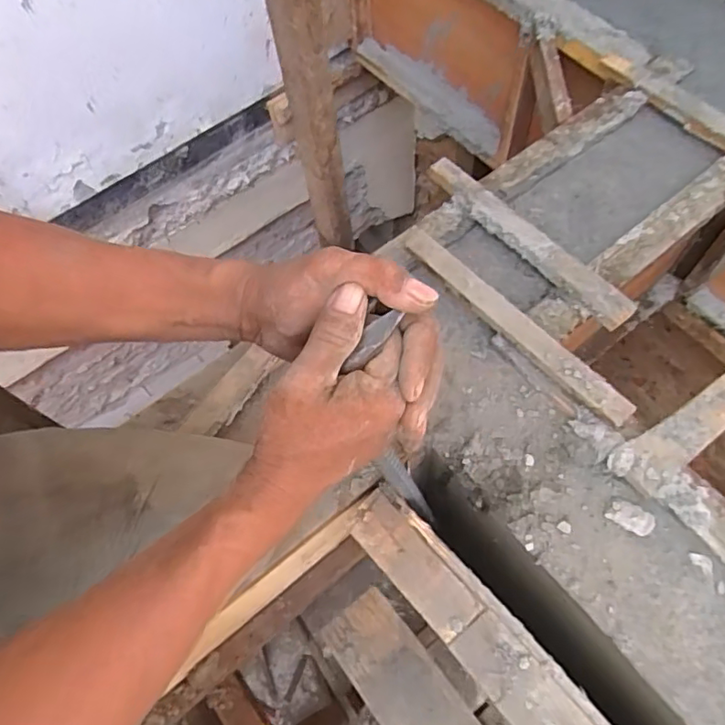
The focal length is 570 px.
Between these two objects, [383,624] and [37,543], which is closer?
[37,543]

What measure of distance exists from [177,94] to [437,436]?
115.3 centimetres

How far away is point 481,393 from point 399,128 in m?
1.558

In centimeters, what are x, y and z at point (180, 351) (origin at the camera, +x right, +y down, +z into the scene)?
(-67.7, -3.9, 212.9)

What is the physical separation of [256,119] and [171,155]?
255 millimetres

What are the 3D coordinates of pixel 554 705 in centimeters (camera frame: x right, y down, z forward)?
(18.2, 32.6, 54.3)

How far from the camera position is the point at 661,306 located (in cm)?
114.6

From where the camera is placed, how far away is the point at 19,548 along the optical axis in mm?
423

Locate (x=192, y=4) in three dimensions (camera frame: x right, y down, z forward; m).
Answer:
(-0.380, -0.802, 1.280)

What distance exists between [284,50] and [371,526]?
24.65 inches

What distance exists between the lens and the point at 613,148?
2.843ft

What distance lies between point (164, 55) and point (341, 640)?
1.296 meters

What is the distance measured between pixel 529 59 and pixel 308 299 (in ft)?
3.189

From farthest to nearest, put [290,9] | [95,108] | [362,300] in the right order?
1. [95,108]
2. [290,9]
3. [362,300]

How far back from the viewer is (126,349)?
195.2 cm

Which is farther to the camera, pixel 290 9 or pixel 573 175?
pixel 573 175

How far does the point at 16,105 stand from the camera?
3.851ft

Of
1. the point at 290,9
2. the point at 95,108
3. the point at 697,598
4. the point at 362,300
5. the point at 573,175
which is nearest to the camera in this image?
the point at 362,300

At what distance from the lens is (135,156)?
1.428m

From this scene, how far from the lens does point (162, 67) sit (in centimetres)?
133.3

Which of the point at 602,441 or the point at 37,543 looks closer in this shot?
the point at 37,543

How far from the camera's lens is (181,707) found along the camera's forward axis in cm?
89.7

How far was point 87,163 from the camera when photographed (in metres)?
1.352
